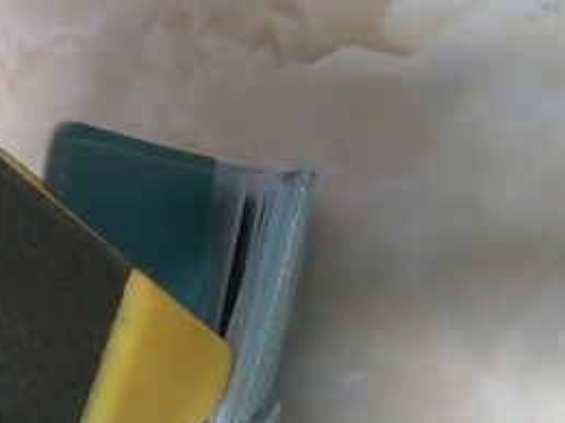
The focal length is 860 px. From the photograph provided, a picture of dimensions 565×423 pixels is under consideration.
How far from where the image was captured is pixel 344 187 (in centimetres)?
21.0

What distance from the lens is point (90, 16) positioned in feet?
0.89

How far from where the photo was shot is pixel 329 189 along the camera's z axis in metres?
0.21

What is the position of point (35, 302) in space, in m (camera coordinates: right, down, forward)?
(-0.038, 0.014, 0.130)

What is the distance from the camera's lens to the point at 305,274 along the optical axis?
0.699 ft

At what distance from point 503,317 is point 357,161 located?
0.163 ft

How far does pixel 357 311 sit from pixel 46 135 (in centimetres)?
12.9

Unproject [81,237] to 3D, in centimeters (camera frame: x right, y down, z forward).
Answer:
(-3.1, 0.4, 13.2)

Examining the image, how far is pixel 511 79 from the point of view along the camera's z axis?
0.19 m

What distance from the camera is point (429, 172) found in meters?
0.20

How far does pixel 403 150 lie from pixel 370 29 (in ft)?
0.10

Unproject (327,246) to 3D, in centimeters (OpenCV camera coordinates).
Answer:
(1.0, 0.9, 21.1)

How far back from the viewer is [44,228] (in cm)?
12.9

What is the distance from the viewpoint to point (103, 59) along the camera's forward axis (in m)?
0.27

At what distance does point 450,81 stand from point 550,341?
0.06 m

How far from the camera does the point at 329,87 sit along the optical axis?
0.707ft

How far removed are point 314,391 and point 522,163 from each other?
0.230ft

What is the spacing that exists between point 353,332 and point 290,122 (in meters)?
0.06
